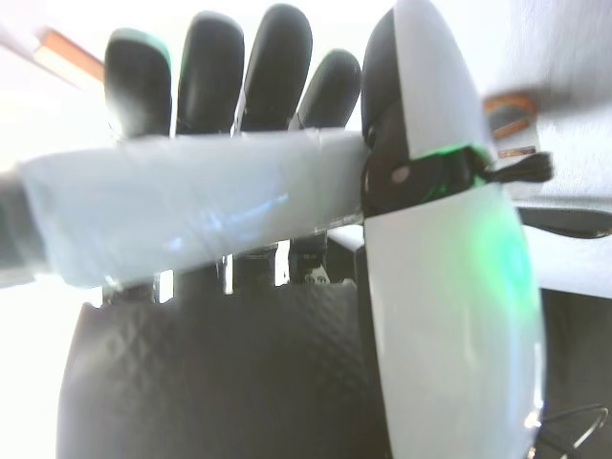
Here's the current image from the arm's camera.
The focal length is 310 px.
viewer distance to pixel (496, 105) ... 6.3 inches
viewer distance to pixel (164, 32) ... 6.6 inches
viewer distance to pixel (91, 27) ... 7.0 inches
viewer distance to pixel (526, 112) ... 6.3 inches
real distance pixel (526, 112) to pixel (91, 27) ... 10.3 inches
